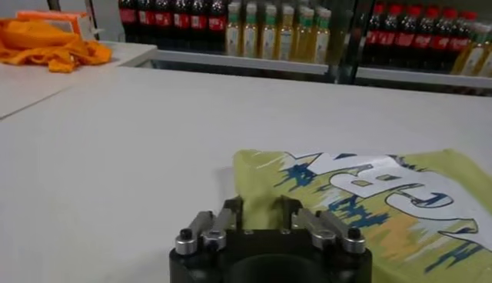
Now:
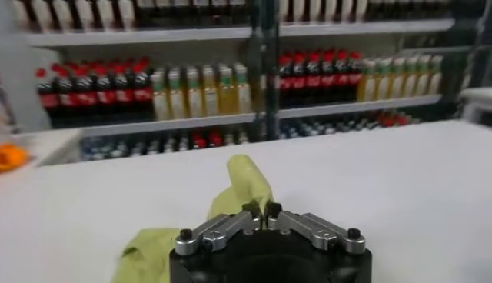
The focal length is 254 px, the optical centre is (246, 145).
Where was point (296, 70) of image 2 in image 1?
[388, 23]
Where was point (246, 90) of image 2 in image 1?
[324, 38]
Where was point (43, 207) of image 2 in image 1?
[127, 97]
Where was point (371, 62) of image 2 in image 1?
[486, 27]
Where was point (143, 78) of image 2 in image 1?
[219, 6]
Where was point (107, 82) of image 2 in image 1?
[183, 4]
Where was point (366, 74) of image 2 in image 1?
[474, 41]
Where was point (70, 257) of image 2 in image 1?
[155, 139]
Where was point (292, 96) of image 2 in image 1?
[375, 54]
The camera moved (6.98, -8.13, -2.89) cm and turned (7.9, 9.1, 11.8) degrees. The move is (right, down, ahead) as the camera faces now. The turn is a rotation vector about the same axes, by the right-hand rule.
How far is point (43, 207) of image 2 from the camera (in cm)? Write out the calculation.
Same point in image 1: (127, 97)
Lens distortion: small
With the camera's turn undone = (127, 97) rotated by (-7.9, -9.1, -11.8) degrees = (71, 161)
Disparity in y = 161 - 207 = -46 px
Pixels from centre = 161 - 145 = 16 px
Depth = (focal length · move down - pixels from centre · move ahead) / disparity = (254 · (-8.13) - 16 · (-2.89)) / (-46) = (-2065.02 - (-46.24)) / (-46) = -2018.78 / (-46) = 43.9 cm
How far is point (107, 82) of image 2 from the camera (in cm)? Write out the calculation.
Same point in image 1: (183, 4)
Lens distortion: small
With the camera's turn undone = (183, 4) rotated by (-7.9, -9.1, -11.8) degrees = (119, 59)
Disparity in y = 59 - 82 = -23 px
Pixels from centre = 59 - 145 = -86 px
Depth = (focal length · move down - pixels from centre · move ahead) / disparity = (254 · (-8.13) - (-86) · (-2.89)) / (-23) = (-2065.02 - 248.54) / (-23) = -2313.56 / (-23) = 100.6 cm
